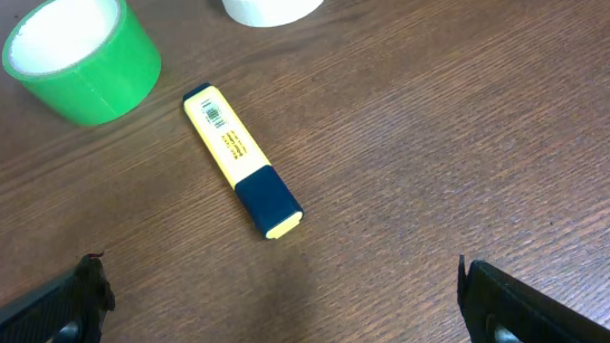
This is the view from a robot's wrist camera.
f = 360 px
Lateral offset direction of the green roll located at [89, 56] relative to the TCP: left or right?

left

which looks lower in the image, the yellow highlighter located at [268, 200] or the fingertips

the fingertips

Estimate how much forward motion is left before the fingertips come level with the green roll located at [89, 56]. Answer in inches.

6

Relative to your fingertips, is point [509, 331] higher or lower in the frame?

lower

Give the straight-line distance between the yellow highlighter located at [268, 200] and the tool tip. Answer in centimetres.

10

